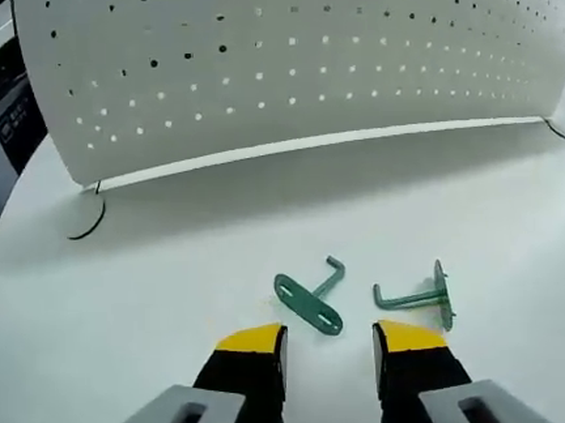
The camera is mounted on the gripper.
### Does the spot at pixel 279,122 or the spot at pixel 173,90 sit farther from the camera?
the spot at pixel 279,122

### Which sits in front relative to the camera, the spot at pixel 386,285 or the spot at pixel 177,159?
the spot at pixel 386,285

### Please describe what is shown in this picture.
Two green hooks with flat backing plates lie on a white surface in front of a perforated white board, with the black and yellow fingers of a gripper visible at the bottom.

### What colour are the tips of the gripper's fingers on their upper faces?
Yellow

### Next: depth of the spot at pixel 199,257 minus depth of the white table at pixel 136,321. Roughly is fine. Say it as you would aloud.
three centimetres

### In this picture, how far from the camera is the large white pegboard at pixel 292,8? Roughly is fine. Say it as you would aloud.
sixteen centimetres

